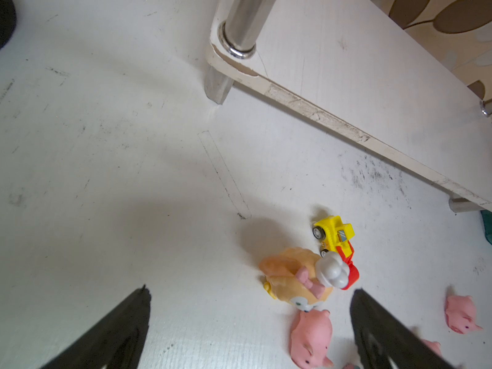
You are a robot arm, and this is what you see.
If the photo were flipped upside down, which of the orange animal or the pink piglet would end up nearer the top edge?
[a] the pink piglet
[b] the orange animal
a
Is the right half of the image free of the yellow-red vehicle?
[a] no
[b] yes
a
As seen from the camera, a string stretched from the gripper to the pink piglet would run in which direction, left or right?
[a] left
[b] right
b
